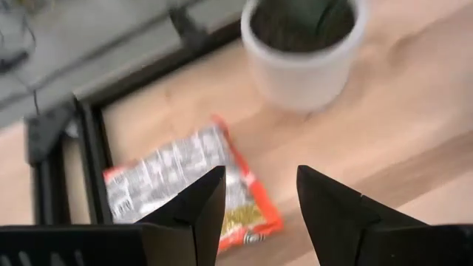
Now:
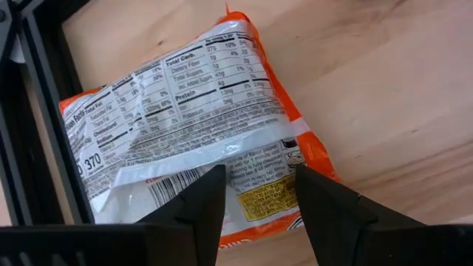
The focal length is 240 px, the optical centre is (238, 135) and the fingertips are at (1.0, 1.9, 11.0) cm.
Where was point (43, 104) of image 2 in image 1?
[86, 168]
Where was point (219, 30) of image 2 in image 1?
[206, 127]
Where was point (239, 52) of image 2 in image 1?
[217, 139]
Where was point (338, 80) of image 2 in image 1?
[276, 155]
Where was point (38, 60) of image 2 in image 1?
[88, 138]
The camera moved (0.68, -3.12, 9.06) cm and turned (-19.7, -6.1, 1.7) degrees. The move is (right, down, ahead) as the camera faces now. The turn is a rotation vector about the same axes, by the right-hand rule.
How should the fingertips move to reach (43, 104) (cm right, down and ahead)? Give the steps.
Match in image 1: (86, 168)
Lens distortion: small
Corrected for the turn = (86, 168) rotated by (19.7, 6.1, -1.7) degrees = (118, 89)
Parallax in x = 118 − 43 = 75 px
Pixels from centre = 118 − 238 = -120 px
Depth = (focal length × move right − pixels from centre × move ahead) ÷ parallax = (240 × 0.68 − (-120) × 9.06) ÷ 75 = (163.2 − (-1087.2)) ÷ 75 = 1250.4 ÷ 75 = 16.7 cm
Right of the camera = (x − centre x) × depth ÷ focal length = (43 − 238) × 16.7 ÷ 240 = -13.6 cm
Down from the camera = (y − centre y) × depth ÷ focal length = (104 − 135) × 16.7 ÷ 240 = -2.2 cm
Offset = (right, down, depth) − fingertips = (-13.6, -2.2, 16.7) − (1.0, 1.9, 11.0) = (-14.6, -4.1, 5.7) cm
Would the fingertips close on that exact spot? no
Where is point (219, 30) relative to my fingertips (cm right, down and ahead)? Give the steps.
Match in image 1: (206, 127)
Lens distortion: small, but the point shifts too little to triangulate reliably
Depth by eye ≈ 10.9 cm
Right of the camera = (x − centre x) × depth ÷ focal length = (219 − 238) × 10.9 ÷ 240 = -0.9 cm
Down from the camera = (y − centre y) × depth ÷ focal length = (30 − 135) × 10.9 ÷ 240 = -4.8 cm
Offset = (right, down, depth) − fingertips = (-0.9, -4.8, 10.9) − (1.0, 1.9, 11.0) = (-1.9, -6.7, -0.1) cm
Would the fingertips close on that exact spot? no
